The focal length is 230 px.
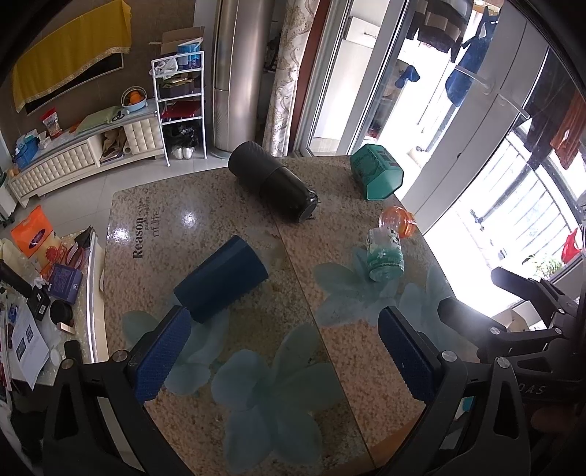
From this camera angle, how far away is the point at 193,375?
0.248m

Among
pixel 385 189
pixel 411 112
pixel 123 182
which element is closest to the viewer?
pixel 385 189

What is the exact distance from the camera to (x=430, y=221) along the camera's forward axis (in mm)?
746

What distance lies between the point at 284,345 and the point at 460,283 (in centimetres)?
153.3

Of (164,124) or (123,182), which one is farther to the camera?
(123,182)

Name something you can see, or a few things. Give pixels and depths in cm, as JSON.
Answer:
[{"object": "dark blue cup", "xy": [221, 280], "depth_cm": 26.8}, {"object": "teal hexagonal box", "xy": [375, 178], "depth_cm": 42.1}, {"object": "large black flask", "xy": [273, 181], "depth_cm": 37.1}, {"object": "granite table", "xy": [234, 227], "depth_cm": 38.7}]

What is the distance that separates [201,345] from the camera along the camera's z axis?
0.274 metres

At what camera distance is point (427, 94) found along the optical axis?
1391mm

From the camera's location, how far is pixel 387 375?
0.287 metres

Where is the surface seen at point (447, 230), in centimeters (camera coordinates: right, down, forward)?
(107.6, -9.1, 124.7)

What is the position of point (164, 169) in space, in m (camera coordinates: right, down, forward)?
(-0.935, -0.561, 1.451)

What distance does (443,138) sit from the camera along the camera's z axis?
1.904ft

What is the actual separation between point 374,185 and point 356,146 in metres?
0.813

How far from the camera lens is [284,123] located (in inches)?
56.23

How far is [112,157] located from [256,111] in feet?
4.010

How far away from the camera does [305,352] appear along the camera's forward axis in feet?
0.968

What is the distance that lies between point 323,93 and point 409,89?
2.189 ft

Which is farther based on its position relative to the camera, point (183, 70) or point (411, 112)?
point (411, 112)
